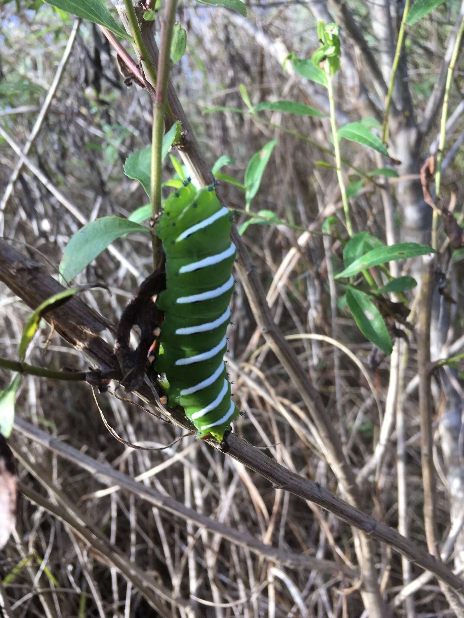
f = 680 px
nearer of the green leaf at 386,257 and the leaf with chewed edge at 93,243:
leaf with chewed edge
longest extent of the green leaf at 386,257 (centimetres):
4
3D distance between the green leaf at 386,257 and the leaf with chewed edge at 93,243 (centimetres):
12
